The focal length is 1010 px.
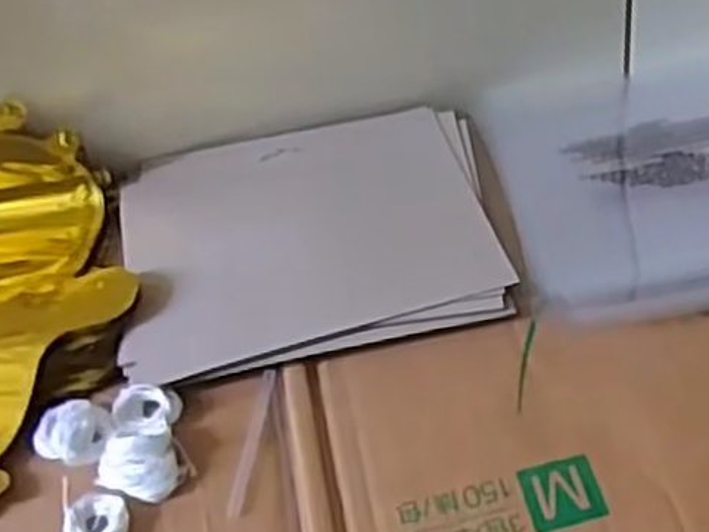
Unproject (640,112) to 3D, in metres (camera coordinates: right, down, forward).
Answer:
(0.201, -0.108, 0.689)

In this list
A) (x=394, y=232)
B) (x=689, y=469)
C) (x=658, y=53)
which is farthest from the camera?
(x=658, y=53)

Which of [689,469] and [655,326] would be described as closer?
[689,469]

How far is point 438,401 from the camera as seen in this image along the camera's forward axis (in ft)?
1.62

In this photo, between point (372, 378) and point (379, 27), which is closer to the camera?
point (372, 378)

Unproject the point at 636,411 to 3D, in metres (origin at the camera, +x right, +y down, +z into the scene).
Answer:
(0.133, 0.069, 0.467)

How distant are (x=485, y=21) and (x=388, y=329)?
0.26 m

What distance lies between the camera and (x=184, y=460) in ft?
1.62

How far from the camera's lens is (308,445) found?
1.602 feet

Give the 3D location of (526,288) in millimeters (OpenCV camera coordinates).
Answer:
(91, 12, 527)

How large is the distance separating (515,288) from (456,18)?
233mm

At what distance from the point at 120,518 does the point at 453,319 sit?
0.18 meters

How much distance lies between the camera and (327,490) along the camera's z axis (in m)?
0.47

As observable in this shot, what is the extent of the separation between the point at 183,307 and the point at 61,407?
0.245 feet

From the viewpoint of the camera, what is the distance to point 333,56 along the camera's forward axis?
68.0 cm

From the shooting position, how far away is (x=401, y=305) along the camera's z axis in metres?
0.53

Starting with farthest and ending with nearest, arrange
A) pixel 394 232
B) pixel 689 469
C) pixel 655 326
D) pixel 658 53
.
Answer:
1. pixel 658 53
2. pixel 394 232
3. pixel 655 326
4. pixel 689 469

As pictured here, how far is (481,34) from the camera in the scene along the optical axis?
2.221 ft

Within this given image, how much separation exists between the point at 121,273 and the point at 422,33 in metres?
0.26

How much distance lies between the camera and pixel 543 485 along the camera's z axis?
451mm

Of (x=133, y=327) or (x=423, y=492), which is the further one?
(x=133, y=327)

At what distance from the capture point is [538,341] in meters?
0.51

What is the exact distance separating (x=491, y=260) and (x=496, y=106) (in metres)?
0.19
